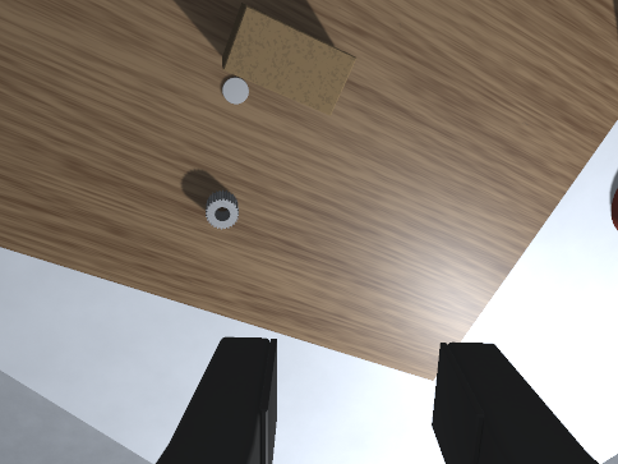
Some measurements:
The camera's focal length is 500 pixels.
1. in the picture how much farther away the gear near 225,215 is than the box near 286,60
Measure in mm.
roughly 100 mm
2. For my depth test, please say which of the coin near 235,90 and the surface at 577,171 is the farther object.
the surface at 577,171
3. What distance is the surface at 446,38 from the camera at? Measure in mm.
roughly 394 mm
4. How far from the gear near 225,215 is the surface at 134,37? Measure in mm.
roughly 148 mm
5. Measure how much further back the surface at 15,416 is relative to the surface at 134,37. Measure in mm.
roughly 930 mm
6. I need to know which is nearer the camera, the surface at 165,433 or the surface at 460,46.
the surface at 460,46
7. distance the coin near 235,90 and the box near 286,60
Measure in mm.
roughly 77 mm
